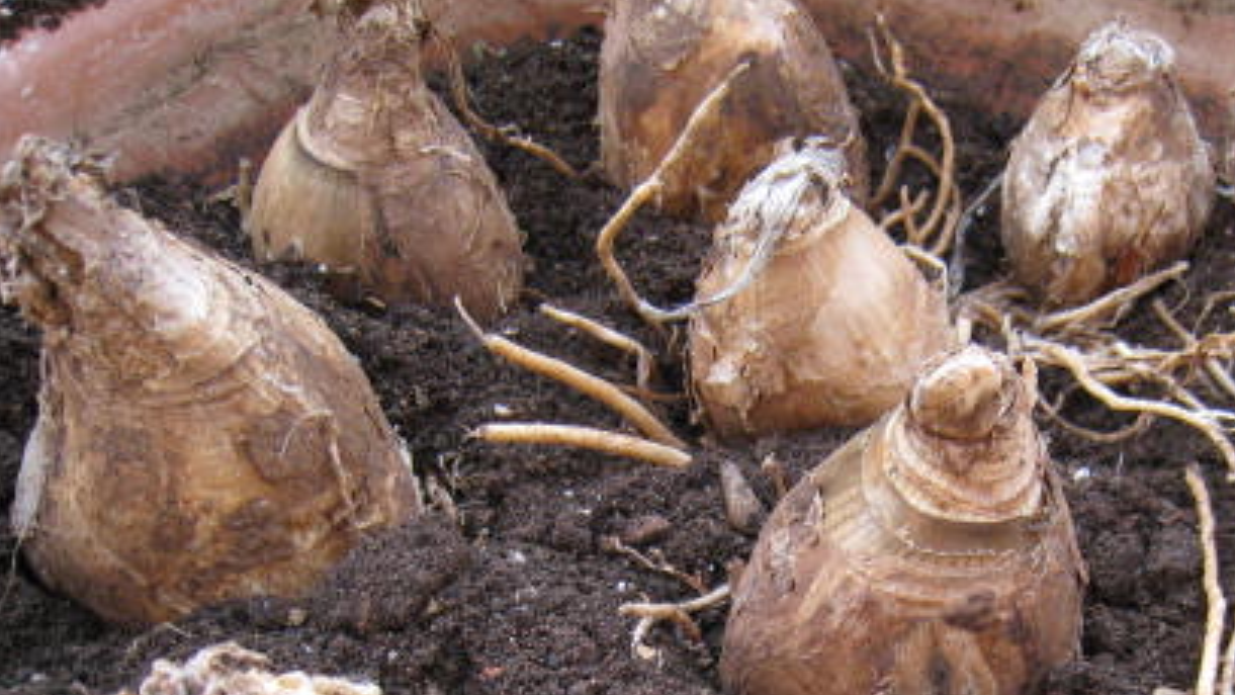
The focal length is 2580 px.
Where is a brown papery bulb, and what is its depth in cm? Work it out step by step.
Pixel: (177, 411)
Endpoints: (7, 168), (304, 587)
Apparent span = sqrt((304 - 7)^2 + (587 - 168)^2) = 514 px
True span ≈ 9.8 cm
Depth = focal length * true span / apparent span = 2580 * 9.8 / 514 = 49.2 cm
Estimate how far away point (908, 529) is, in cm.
46.8
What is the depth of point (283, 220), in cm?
57.6
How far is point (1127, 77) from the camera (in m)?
0.60
